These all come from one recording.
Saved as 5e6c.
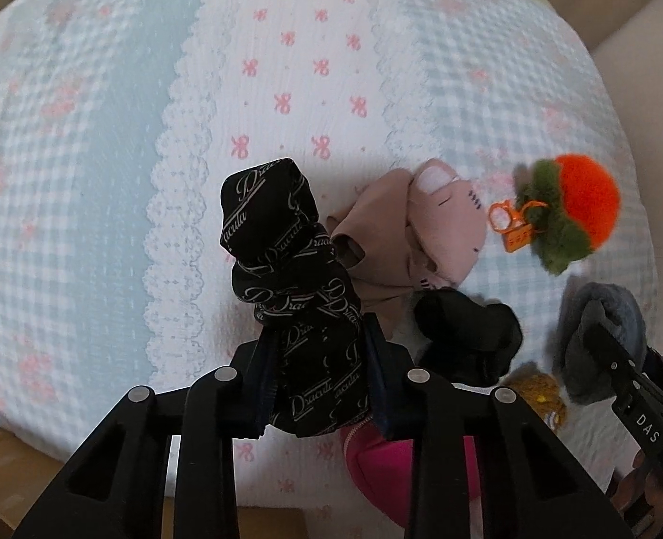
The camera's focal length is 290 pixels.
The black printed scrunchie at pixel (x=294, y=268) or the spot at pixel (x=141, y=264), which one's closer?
the black printed scrunchie at pixel (x=294, y=268)

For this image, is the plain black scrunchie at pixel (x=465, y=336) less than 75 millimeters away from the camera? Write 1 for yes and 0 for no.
0

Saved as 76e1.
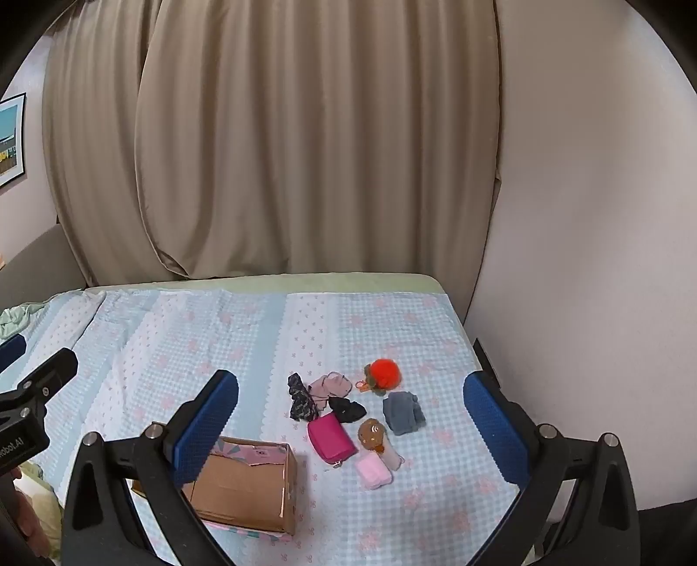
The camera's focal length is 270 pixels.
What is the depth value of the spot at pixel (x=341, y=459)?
454 millimeters

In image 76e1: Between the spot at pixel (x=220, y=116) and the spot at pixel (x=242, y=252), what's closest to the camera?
the spot at pixel (x=220, y=116)

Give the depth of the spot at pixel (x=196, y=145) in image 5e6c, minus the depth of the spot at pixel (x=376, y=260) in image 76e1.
-886 millimeters

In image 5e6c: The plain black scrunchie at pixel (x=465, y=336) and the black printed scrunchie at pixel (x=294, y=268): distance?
97 millimeters

